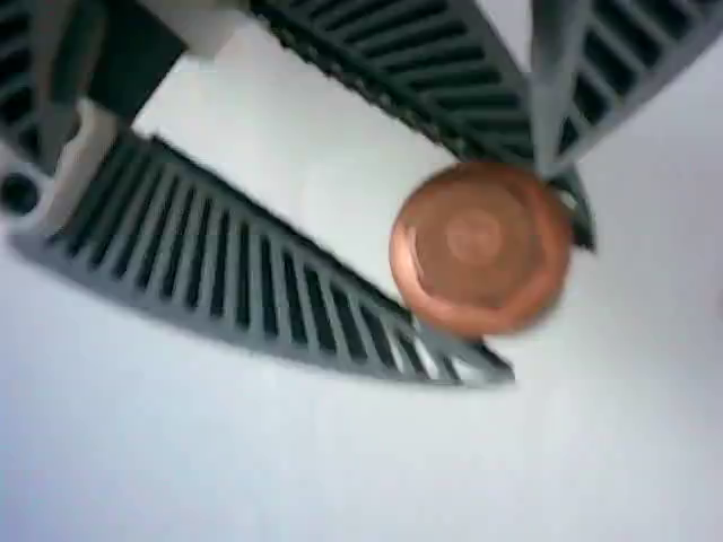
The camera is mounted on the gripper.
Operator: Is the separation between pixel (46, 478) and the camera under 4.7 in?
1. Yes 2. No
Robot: 2.
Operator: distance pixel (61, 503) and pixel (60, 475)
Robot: 0.5 in
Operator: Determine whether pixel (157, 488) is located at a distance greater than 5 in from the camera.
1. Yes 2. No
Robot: 1.
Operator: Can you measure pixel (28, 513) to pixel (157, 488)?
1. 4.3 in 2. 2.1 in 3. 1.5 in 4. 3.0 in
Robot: 2.
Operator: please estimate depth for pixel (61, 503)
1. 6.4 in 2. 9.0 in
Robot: 2.
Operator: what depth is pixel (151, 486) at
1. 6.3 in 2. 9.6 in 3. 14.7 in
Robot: 2.
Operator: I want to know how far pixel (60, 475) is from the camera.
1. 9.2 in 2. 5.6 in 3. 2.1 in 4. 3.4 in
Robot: 1.
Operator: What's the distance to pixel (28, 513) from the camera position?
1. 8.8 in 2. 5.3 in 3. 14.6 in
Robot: 1.
